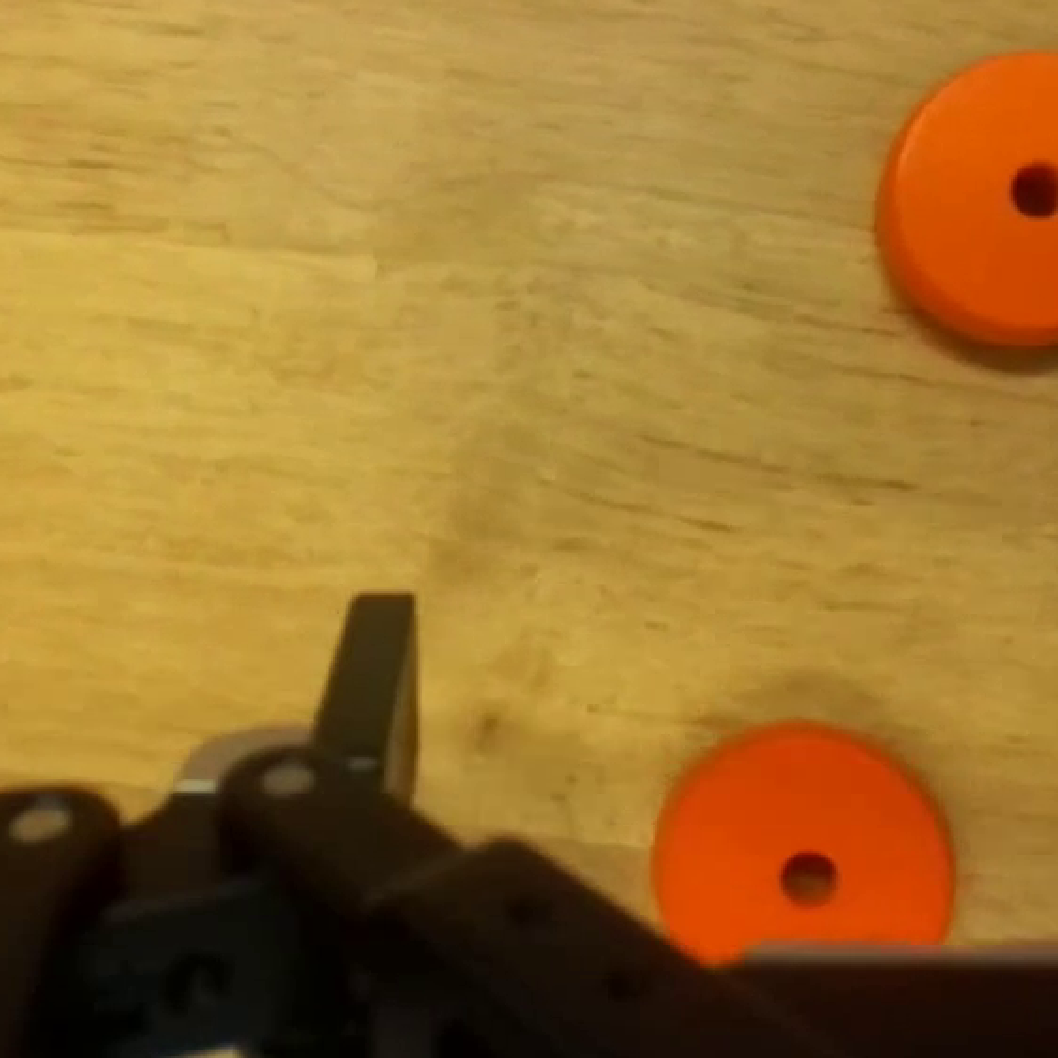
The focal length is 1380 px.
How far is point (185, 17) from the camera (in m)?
0.195
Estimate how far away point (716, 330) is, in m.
0.185
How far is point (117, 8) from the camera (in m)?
0.196
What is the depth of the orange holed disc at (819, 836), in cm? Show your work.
True size ≈ 3.5 cm
Edge pixels: (654, 850), (943, 826)
Size in pixels = √((943 − 654)² + (850 − 826)²) = 290 px
Distance = focal length × true size / size in pixels = 1380 × 3.5 / 290 = 16.7 cm
